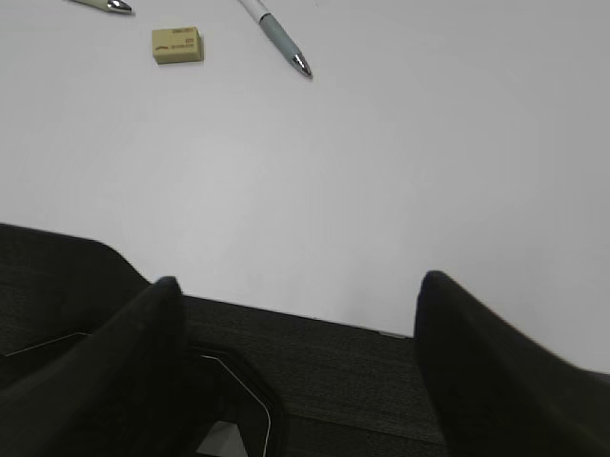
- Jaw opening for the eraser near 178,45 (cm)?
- Around 2.3 cm, I'd say.
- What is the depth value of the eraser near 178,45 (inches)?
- Approximately 12.9 in.
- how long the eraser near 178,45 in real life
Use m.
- around 0.035 m
